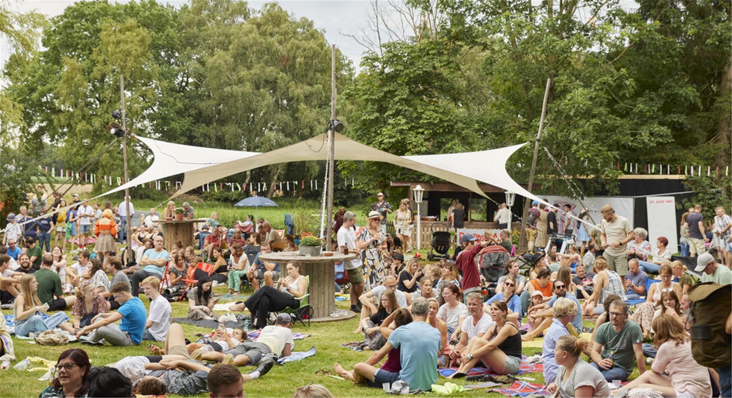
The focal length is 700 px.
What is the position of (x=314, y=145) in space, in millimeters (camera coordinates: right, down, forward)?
(-943, -975, 12734)

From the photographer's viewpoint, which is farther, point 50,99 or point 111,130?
point 50,99

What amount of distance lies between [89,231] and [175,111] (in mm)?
21676

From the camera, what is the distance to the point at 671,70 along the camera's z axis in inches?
854

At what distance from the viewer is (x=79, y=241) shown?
17.5 metres

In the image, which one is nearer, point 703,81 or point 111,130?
point 111,130

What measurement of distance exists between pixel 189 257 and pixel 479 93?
21.1m

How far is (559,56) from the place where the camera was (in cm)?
2077

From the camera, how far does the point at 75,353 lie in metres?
4.55

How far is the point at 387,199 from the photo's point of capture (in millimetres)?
24484

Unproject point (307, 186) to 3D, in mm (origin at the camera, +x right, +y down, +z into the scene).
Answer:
(-3320, -692, 39562)

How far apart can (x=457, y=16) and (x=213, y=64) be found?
17244mm

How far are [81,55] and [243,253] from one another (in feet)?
89.3

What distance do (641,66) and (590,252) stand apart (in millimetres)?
11342

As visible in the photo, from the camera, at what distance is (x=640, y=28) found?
20.4 metres

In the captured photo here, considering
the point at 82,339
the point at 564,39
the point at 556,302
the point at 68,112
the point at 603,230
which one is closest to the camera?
the point at 556,302

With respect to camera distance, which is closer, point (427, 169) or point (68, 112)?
point (427, 169)

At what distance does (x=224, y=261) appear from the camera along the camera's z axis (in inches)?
519

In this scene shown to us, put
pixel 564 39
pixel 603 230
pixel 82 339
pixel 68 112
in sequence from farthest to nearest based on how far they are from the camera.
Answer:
1. pixel 68 112
2. pixel 564 39
3. pixel 603 230
4. pixel 82 339

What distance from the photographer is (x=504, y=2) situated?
71.3 feet

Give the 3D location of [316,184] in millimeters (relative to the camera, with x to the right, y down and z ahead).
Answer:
(-2680, -760, 37562)

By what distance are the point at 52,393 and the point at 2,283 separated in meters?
4.62

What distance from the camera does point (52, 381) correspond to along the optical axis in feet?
19.3
